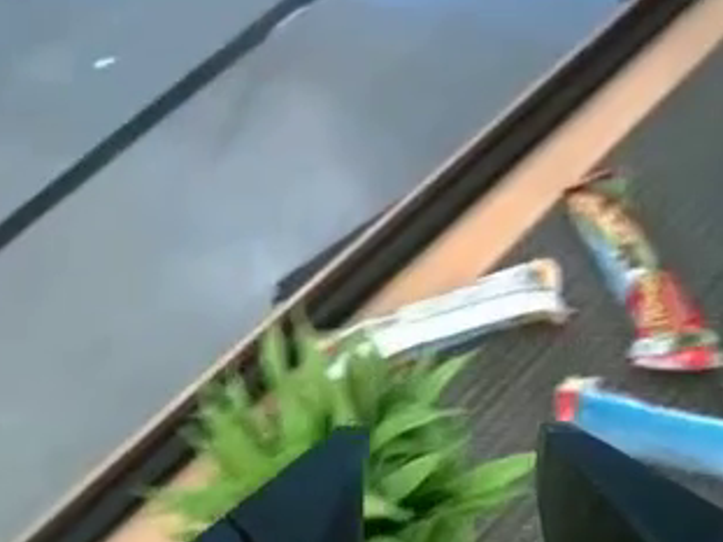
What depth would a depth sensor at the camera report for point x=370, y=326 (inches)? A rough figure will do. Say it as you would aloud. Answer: fifteen inches
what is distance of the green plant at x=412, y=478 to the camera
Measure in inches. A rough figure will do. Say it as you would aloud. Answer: nine inches
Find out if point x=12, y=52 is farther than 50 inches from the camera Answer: yep
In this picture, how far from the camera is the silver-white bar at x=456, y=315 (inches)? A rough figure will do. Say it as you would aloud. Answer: fifteen inches
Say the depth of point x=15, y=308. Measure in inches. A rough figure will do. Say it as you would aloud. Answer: sixty inches
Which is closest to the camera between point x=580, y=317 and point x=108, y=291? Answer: point x=580, y=317
